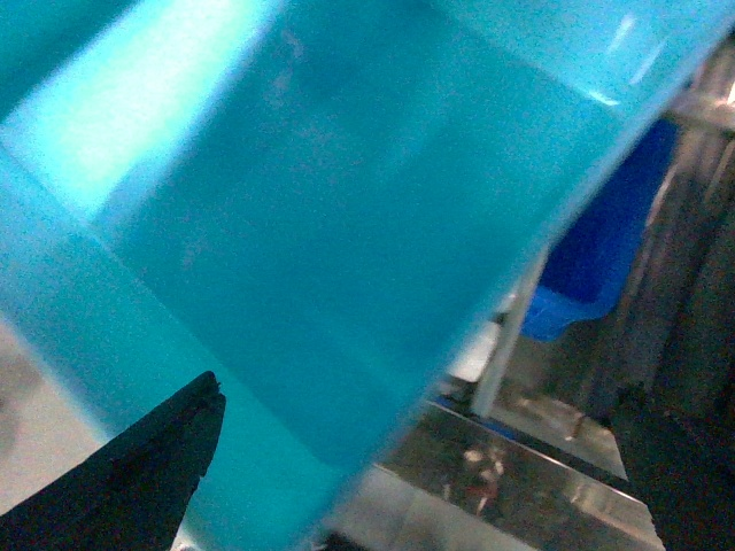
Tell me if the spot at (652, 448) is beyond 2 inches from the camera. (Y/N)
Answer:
Y.
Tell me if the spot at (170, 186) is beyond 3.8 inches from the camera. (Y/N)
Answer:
Y.
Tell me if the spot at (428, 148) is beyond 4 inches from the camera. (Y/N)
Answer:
Y.
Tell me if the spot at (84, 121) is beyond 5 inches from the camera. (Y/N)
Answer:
Y.
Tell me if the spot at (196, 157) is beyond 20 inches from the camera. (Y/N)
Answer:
N.
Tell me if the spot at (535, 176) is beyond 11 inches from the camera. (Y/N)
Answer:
N.
